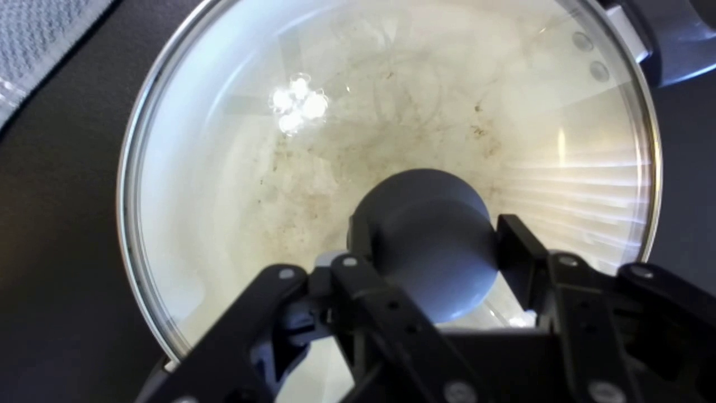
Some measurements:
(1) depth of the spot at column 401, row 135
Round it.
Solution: 26 centimeters
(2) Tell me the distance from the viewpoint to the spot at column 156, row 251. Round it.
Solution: 20 centimeters
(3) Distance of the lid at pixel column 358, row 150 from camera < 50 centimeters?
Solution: Yes
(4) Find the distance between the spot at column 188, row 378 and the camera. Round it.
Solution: 8 centimeters
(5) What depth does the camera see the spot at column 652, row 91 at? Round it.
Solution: 28 centimeters
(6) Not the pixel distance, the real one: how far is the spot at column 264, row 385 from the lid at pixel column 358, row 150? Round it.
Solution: 19 centimeters
